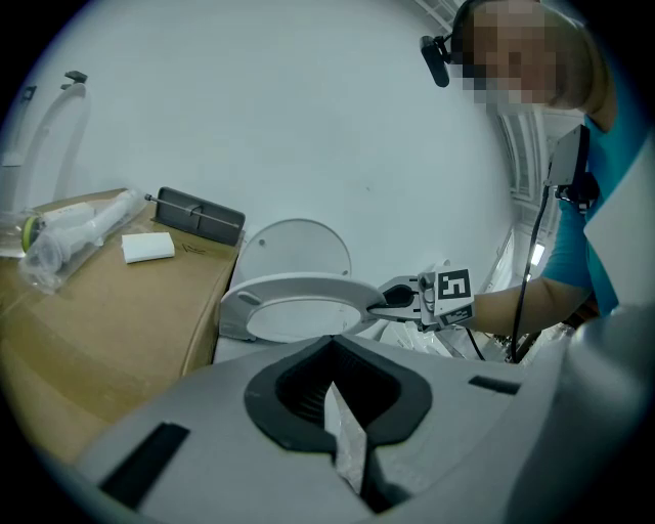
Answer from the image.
Query: is the surface at (409, 243) further away than 200cm from cam
Options: Yes | No
Result: No
Query: is the surface at (246, 208) further away than 31cm from cam
Options: Yes | No
Result: Yes
Query: is the surface at (323, 124) further away than 20cm from cam
Options: Yes | No
Result: Yes
Query: is the surface at (351, 353) further away than 6cm from cam
Options: Yes | No
Result: Yes
